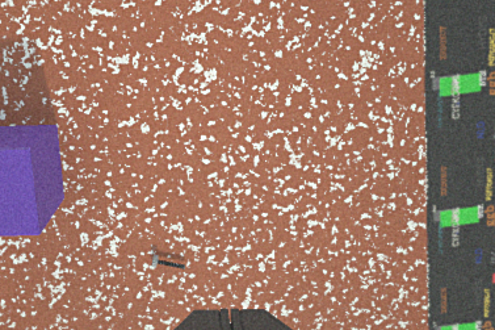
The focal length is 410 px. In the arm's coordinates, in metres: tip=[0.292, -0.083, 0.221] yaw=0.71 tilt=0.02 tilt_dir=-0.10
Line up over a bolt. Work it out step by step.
Bolt: pixel (166, 263)
Going straight down, the gripper lands at: (202, 157)
Error right in the image ≈ -0.023 m
Error up in the image ≈ -0.066 m
Image right, in the arm's axes = (cos(yaw), sin(yaw)) = (cos(0.71), sin(0.71)) = (0.758, 0.652)
Image up, in the arm's axes = (-sin(yaw), cos(yaw)) = (-0.652, 0.758)
Move = error right · image right + error up · image up = -0.023 · (0.758, 0.652) + (-0.066) · (-0.652, 0.758) = (0.026, -0.065) m
Target = tip + move = (0.292, -0.083) + (0.026, -0.065) = (0.318, -0.148) m
Length of the move = √(0.026² + (-0.065)²) = 0.070 m
Already lined up (within 0.02 m)? 0.070 ≥ 0.02, so no
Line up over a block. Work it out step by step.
Block: pixel (0, 180)
Going straight down, the gripper lands at: (202, 157)
Error right in the image ≈ -0.098 m
Error up in the image ≈ 0.005 m (measured parallel to the ground, though from here the point appears below the landing spot)
Image right, in the arm's axes = (cos(yaw), sin(yaw)) = (cos(0.71), sin(0.71)) = (0.758, 0.652)
Image up, in the arm's axes = (-sin(yaw), cos(yaw)) = (-0.652, 0.758)
Move = error right · image right + error up · image up = -0.098 · (0.758, 0.652) + 0.005 · (-0.652, 0.758) = (-0.078, -0.060) m
Target = tip + move = (0.292, -0.083) + (-0.078, -0.060) = (0.214, -0.143) m
Length of the move = √((-0.078)² + (-0.060)²) = 0.098 m
Already lined up (within 0.02 m)? 0.098 ≥ 0.02, so no
